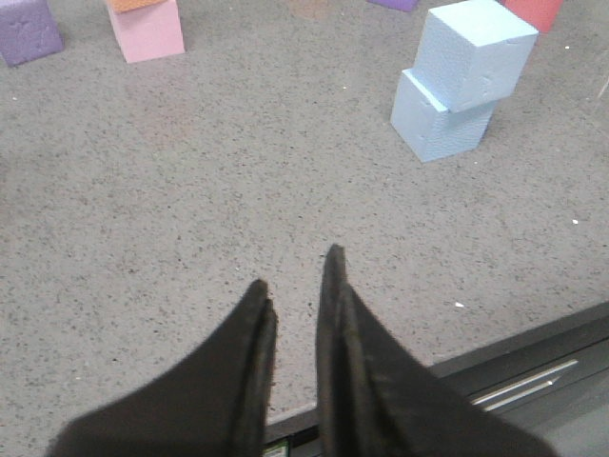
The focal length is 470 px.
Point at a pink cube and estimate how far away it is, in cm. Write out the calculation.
Position in the image: (148, 30)
Edge pixels: (114, 32), (179, 22)
Size in pixels = √((179 - 114)² + (32 - 22)²) = 66 px
True size ≈ 6.5 cm
Depth = focal length × true size / size in pixels = 470 × 6.5 / 66 = 46.3 cm
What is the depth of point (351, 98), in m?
0.477
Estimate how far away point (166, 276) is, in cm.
33.2
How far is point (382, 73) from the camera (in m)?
0.509
